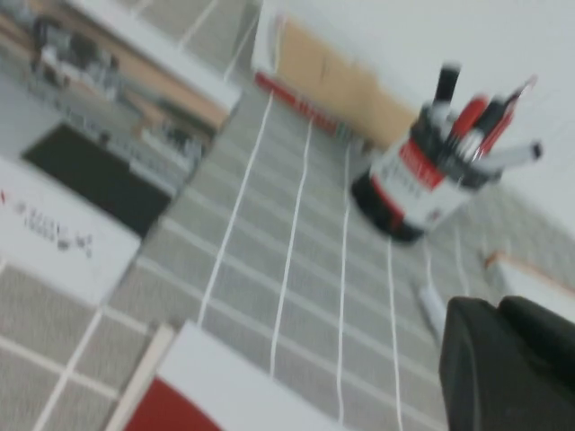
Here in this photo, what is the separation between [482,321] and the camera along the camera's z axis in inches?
3.66

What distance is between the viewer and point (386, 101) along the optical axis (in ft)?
2.14

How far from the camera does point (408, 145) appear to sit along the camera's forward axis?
1.531ft

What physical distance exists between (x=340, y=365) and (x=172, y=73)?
0.27 meters

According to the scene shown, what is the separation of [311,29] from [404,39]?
123 millimetres

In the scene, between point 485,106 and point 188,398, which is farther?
point 485,106

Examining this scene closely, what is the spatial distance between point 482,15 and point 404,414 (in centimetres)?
53.5

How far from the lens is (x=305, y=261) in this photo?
0.40 m

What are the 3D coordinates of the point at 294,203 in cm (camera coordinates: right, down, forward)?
(1.0, -1.6, 43.8)

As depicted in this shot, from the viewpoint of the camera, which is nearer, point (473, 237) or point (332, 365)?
point (332, 365)

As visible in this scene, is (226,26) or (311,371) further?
(226,26)

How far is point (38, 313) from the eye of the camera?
0.815 ft

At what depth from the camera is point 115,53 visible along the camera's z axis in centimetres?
42.5

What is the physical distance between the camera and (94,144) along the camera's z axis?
1.118 ft

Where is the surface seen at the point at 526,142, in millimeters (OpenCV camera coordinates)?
(347, -114, 778)

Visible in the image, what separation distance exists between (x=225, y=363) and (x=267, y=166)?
206 mm

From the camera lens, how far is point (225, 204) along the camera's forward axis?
384mm

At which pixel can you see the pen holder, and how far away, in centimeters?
(411, 189), 46.6 centimeters
